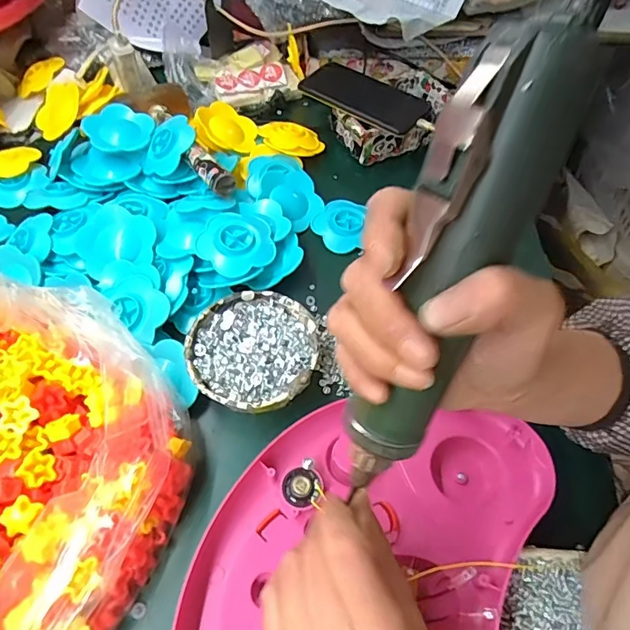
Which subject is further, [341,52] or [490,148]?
[341,52]

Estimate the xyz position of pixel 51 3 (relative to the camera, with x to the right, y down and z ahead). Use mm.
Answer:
(-399, -470, 706)

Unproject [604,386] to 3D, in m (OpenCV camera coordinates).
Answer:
(0.166, 0.041, 0.269)

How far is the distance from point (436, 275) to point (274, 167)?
1.412ft

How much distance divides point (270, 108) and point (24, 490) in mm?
550

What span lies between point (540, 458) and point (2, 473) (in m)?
0.41

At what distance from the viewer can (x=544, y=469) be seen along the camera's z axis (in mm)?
346

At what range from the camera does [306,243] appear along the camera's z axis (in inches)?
20.81

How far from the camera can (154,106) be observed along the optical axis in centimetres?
59.4

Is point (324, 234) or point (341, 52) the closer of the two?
point (324, 234)

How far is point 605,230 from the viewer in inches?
40.23

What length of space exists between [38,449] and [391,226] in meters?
0.33

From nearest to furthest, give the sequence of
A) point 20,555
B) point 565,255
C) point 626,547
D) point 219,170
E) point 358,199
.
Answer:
1. point 626,547
2. point 20,555
3. point 219,170
4. point 358,199
5. point 565,255

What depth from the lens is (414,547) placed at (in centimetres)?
33.0

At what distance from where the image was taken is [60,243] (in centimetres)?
48.4

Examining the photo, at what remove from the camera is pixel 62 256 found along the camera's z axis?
1.584ft

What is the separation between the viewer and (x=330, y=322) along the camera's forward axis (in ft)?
0.70

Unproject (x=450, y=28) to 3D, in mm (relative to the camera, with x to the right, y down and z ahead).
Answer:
(198, -418, 682)

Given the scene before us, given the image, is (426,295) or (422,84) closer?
(426,295)

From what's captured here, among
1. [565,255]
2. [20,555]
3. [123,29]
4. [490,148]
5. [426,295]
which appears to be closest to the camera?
[490,148]

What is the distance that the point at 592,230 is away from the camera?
1.03m

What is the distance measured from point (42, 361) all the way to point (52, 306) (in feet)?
0.15

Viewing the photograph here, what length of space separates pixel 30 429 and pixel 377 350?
0.31 meters
